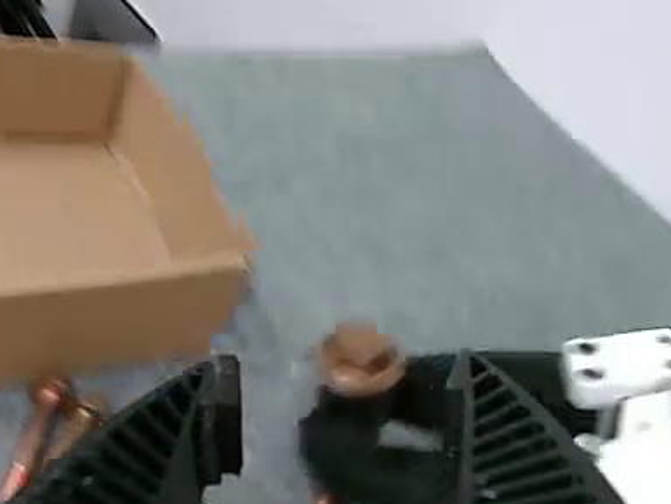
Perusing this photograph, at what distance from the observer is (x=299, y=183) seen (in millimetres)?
559

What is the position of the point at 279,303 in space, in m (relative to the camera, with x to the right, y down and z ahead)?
(-0.033, 0.030, 0.459)

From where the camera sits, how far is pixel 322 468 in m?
0.205

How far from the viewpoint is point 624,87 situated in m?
0.689

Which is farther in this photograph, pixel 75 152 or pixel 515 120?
pixel 515 120

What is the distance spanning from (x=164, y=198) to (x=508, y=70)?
1.431 feet

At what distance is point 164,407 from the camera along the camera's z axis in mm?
116

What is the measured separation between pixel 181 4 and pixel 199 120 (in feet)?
2.038

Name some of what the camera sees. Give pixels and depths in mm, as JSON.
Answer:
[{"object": "cardboard box", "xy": [0, 311], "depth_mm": 328}]

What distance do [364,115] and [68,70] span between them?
10.46 inches

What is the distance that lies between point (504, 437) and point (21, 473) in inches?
10.87

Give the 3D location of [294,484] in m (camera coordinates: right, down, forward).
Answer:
(-0.019, 0.107, 0.367)

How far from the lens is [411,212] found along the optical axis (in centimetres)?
57.0

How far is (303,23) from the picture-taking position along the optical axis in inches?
37.67

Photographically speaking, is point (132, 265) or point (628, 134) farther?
point (628, 134)

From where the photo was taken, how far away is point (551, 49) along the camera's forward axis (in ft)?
2.393

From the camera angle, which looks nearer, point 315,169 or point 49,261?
point 49,261

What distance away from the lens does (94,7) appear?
4.313ft
